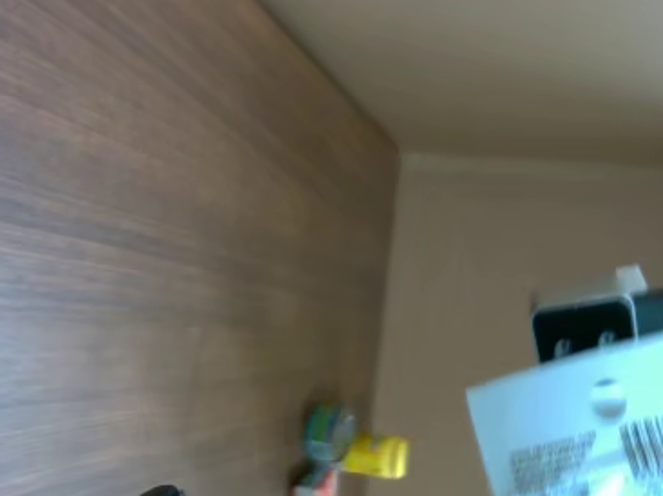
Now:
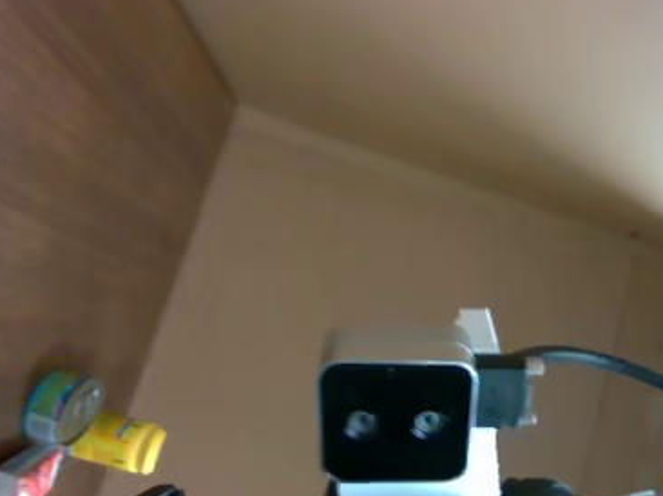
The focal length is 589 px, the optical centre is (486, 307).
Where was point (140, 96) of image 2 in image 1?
[331, 171]
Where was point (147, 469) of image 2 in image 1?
[399, 473]
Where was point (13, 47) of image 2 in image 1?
[248, 166]
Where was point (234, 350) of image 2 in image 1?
[444, 363]
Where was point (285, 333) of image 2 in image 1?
[483, 341]
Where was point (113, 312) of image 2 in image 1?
[347, 350]
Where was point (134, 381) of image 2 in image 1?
[372, 403]
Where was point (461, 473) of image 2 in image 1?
moved
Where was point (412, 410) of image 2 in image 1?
moved
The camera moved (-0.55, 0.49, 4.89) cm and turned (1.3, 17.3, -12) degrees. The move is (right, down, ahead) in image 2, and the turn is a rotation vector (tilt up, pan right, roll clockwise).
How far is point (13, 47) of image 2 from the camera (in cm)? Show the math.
Same point in image 1: (248, 166)
Lens distortion: too large to triangulate
Estimated depth ≈ 40.1 cm
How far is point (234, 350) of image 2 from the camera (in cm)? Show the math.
Same point in image 1: (444, 363)
Lens distortion: small
Corrected for the turn = (444, 363) rotated by (-1.3, -17.3, 12) degrees = (243, 351)
Parallax in x = 243 − 234 = 9 px, too small to triangulate
Estimated depth ≈ 81.2 cm
